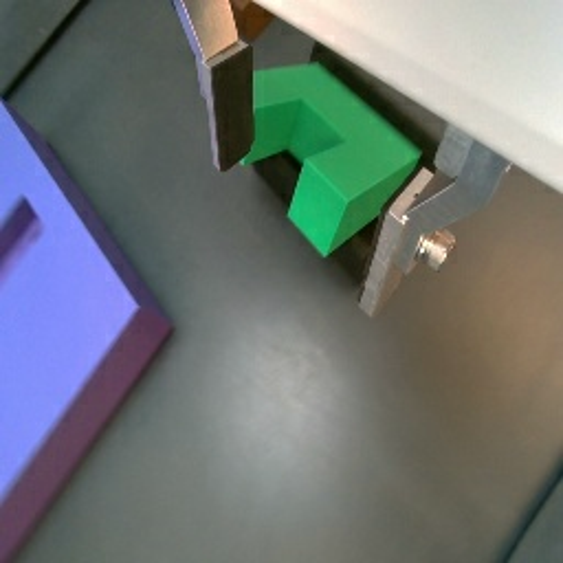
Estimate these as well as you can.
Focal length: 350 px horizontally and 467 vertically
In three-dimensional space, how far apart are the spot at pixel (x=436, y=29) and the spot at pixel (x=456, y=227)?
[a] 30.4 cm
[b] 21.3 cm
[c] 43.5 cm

b

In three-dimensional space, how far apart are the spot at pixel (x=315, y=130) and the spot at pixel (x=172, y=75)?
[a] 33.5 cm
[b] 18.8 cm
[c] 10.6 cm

b

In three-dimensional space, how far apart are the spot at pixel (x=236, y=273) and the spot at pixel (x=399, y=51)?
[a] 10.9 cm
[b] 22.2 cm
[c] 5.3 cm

b

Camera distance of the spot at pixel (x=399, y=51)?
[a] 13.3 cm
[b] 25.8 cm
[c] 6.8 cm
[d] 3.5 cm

c

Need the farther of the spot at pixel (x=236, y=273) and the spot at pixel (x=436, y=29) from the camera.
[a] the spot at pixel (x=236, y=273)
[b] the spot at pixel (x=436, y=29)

a

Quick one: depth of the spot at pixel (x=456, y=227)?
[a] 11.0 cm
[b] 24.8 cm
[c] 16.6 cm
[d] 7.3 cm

b

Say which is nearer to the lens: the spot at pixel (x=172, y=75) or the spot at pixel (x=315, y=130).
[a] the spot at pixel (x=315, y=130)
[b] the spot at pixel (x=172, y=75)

a

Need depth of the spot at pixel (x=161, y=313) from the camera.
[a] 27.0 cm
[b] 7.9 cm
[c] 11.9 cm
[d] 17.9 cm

a

